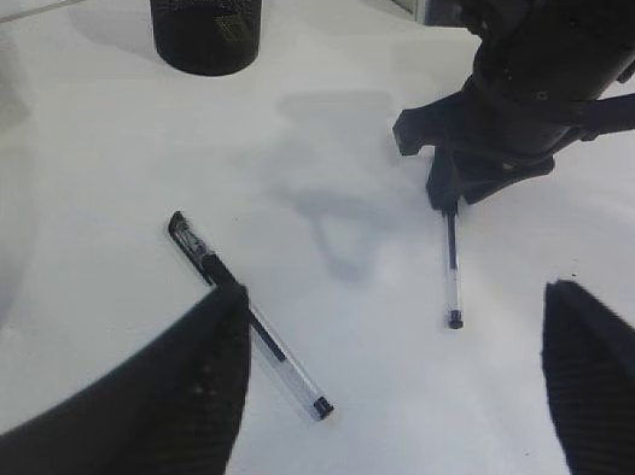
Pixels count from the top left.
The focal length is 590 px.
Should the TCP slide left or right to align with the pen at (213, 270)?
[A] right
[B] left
B
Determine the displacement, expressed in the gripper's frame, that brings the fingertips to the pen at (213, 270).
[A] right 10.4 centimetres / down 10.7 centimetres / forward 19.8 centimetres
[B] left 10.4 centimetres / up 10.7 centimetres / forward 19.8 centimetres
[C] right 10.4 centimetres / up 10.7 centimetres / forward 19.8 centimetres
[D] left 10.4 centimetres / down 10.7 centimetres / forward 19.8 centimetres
D
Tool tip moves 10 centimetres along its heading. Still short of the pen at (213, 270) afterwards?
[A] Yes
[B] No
A
